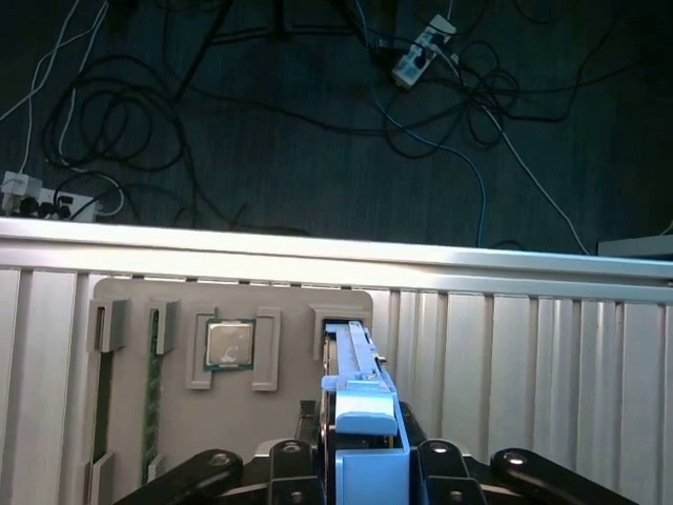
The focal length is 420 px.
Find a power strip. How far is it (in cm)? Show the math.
Location: (437, 32)
Opposite edges: (397, 84), (447, 20)
Apparent size = sqrt((447 - 397)^2 + (84 - 20)^2) = 81 px
Physical size: about 24.9 cm
Distance = focal length * physical size / apparent size = 420 * 24.9 / 81 = 129.1 cm
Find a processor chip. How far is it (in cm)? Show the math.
Location: (229, 337)
Opposite edges: (228, 369), (230, 320)
Apparent size = sqrt((230 - 228)^2 + (369 - 320)^2) = 49 px
Physical size: about 3.6 cm
Distance = focal length * physical size / apparent size = 420 * 3.6 / 49 = 30.9 cm
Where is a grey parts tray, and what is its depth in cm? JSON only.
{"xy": [200, 367], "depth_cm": 30.0}
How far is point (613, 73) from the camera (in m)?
1.28
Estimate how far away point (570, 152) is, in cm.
125.6
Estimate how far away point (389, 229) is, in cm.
118.7
